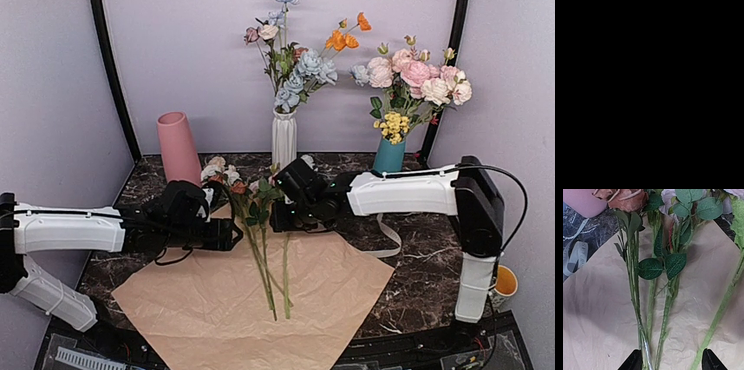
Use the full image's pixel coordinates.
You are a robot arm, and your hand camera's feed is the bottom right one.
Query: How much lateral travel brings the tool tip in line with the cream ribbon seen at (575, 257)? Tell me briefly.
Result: Roughly 23.0 cm left.
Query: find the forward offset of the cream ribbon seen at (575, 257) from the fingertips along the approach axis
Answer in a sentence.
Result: That'd be 22.8 cm.
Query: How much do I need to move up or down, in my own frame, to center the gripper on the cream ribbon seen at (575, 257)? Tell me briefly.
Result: Target offset 1.6 cm up.
